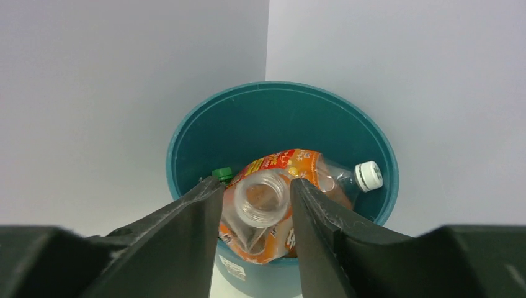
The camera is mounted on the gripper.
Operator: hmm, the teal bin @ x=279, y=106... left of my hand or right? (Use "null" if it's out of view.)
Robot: Right
